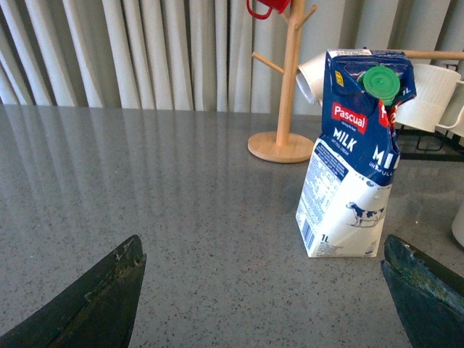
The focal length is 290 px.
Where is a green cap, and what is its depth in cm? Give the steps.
Location: (380, 81)
Edges: (367, 70), (396, 94)
Size in the image = √((396 − 367)² + (94 − 70)²) = 38 px
Actual size ≈ 3.0 cm
Distance from the camera = focal length × actual size ÷ size in the image = 290 × 3.0 ÷ 38 = 22.9 cm
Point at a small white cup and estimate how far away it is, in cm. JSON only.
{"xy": [421, 112], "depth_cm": 46.9}
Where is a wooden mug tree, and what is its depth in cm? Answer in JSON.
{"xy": [280, 146], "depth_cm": 53.1}
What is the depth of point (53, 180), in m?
0.428
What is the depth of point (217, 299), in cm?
25.2
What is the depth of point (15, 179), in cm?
42.7
